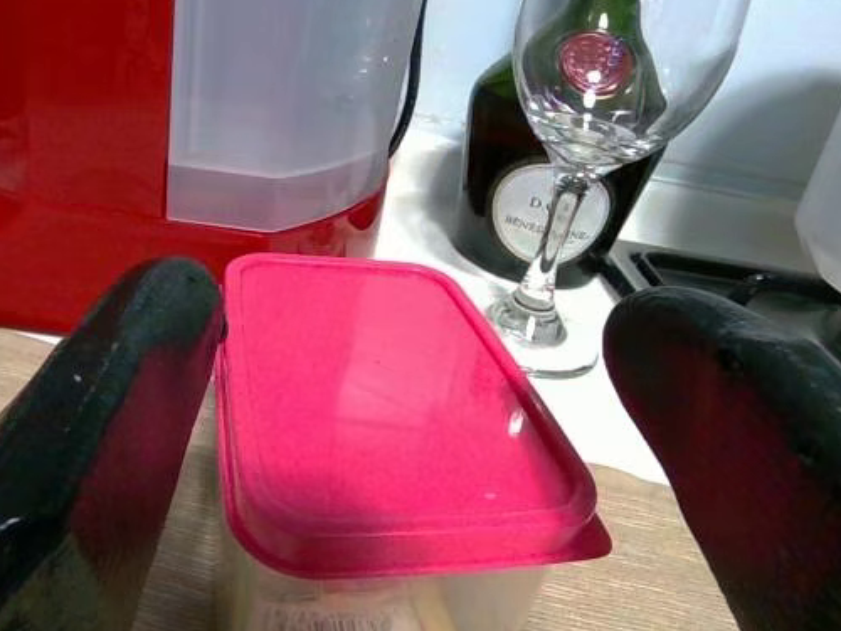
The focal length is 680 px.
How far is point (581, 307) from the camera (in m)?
0.328
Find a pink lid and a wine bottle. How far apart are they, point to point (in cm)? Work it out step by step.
Pink lid: pixel (391, 446), depth ≈ 11.5 cm
Wine bottle: pixel (592, 54), depth ≈ 27.5 cm
Offset across the image ≈ 14.3 cm
Depth offset = 27.5 − 11.5 = 16.0 cm
Distance = √(offset across the image² + depth offset²) = √(14.3² + 16.0²) = 21.5 cm
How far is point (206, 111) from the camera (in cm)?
20.3
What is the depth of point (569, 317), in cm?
31.3
